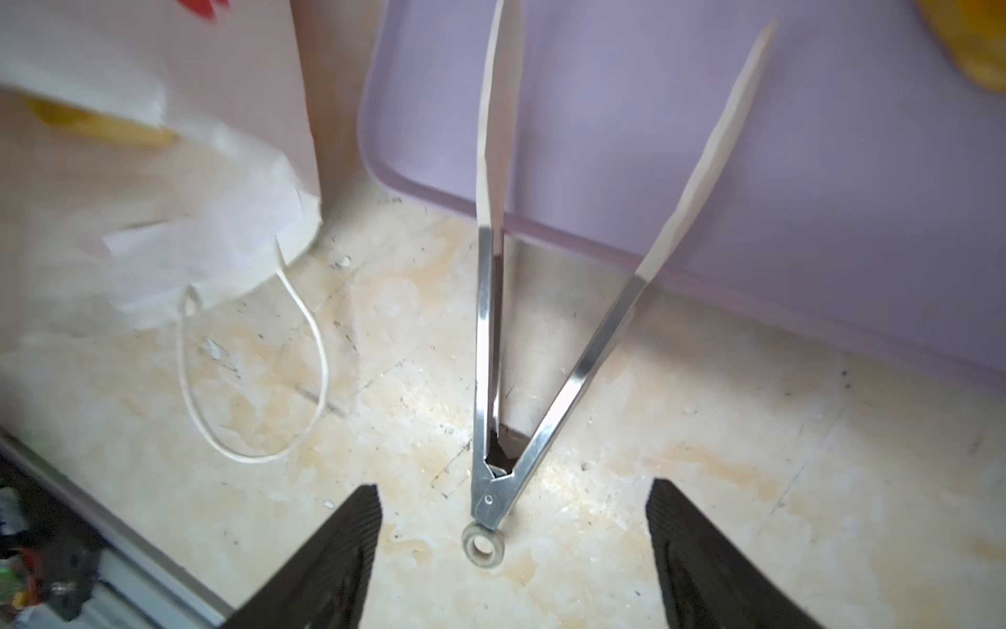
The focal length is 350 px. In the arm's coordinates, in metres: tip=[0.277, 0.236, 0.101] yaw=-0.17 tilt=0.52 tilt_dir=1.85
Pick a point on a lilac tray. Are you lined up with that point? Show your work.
Lilac tray: pixel (846, 239)
Spot straight below the gripper: (548, 413)
Error right in the image ≈ 0.126 m
Error up in the image ≈ 0.076 m
Image right, in the arm's axes = (cos(yaw), sin(yaw)) = (cos(-0.17), sin(-0.17)) = (0.986, -0.169)
Image up, in the arm's axes = (-sin(yaw), cos(yaw)) = (0.169, 0.986)
Move = error right · image right + error up · image up = 0.126 · (0.986, -0.169) + 0.076 · (0.169, 0.986) = (0.137, 0.054) m
New position = tip + move = (0.277, 0.236) + (0.137, 0.054) = (0.414, 0.290) m
Length of the move = √(0.137² + 0.054²) = 0.147 m
Lined up (within 0.02 m)? 0.147 ≥ 0.02, so no
